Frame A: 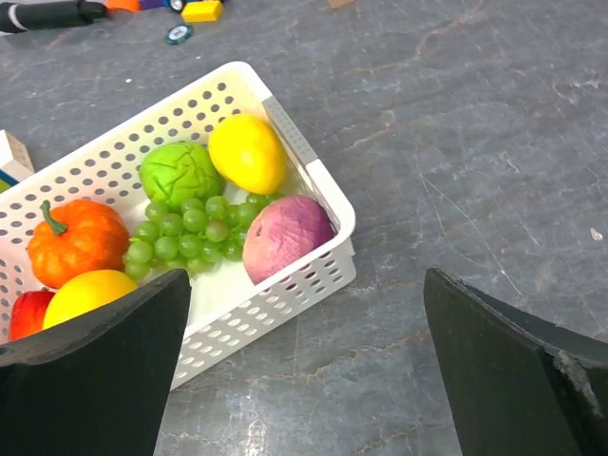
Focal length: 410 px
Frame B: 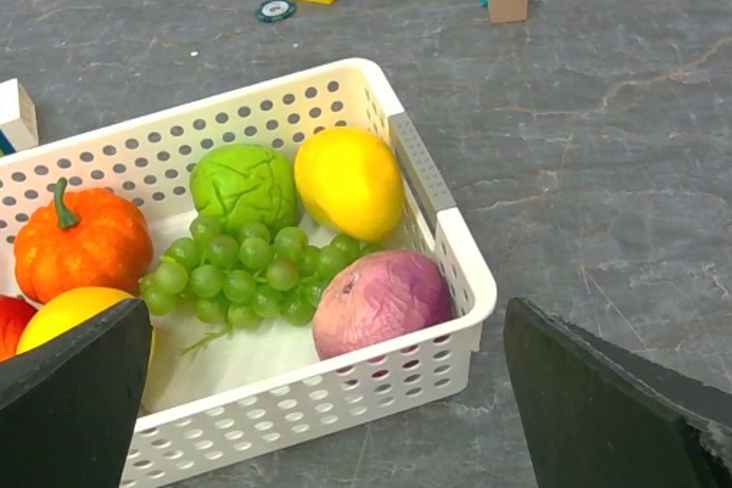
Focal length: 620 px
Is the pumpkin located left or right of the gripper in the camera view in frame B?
left
